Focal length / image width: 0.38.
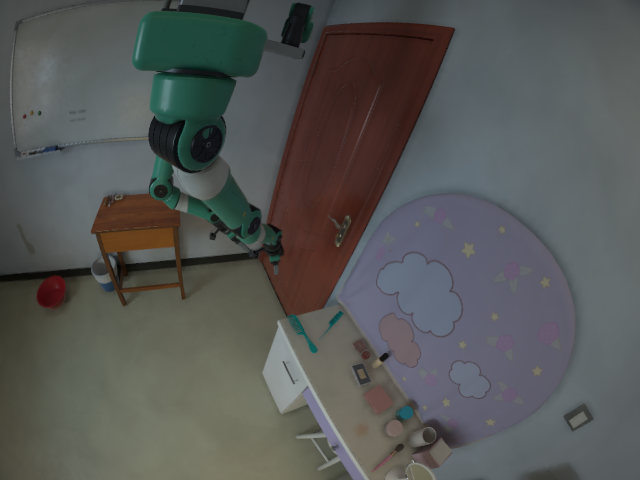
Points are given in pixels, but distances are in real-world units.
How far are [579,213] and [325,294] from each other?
49.72 inches

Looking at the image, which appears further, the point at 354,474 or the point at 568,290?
the point at 354,474

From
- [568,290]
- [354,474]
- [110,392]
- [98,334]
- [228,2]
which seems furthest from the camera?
[98,334]

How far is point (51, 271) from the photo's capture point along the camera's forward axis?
1145 mm

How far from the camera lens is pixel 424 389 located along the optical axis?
787 millimetres

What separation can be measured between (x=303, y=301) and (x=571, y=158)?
1.642 meters

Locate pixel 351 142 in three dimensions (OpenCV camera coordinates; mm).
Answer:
(155, -479, 1113)

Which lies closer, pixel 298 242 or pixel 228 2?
pixel 228 2

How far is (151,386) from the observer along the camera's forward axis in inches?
42.65

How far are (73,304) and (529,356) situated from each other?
2.712 metres

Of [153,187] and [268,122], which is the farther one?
[268,122]

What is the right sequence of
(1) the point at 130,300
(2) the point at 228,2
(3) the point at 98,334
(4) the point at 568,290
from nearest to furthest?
(2) the point at 228,2, (4) the point at 568,290, (3) the point at 98,334, (1) the point at 130,300

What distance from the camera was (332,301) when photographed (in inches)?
53.28

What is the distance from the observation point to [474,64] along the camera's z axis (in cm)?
54.0

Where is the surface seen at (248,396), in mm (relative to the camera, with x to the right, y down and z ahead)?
(-469, 1027, 1304)

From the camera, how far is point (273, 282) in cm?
210.0

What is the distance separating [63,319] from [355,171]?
2369mm

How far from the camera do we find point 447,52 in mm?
607

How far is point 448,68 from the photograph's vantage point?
625mm

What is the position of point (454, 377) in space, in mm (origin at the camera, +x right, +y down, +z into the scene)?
(486, 497, 679)

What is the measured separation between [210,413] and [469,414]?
1406 mm

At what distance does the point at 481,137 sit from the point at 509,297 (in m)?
0.495

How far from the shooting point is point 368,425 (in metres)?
0.736
